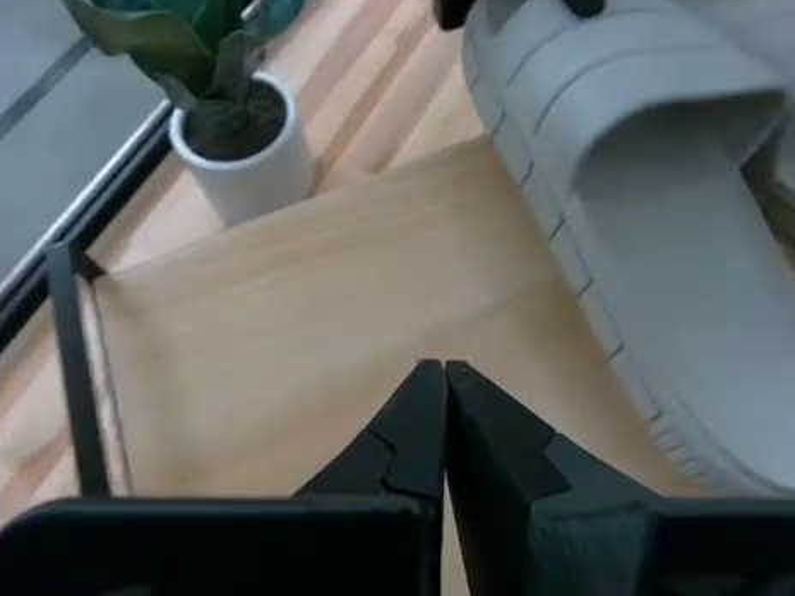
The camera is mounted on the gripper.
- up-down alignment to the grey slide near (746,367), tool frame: Down 0.036 m.
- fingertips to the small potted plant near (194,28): Left 0.122 m; up 0.088 m; forward 0.229 m.
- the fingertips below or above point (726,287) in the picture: Below.
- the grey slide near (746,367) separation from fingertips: 0.141 m.
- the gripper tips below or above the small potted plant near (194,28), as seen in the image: Below.
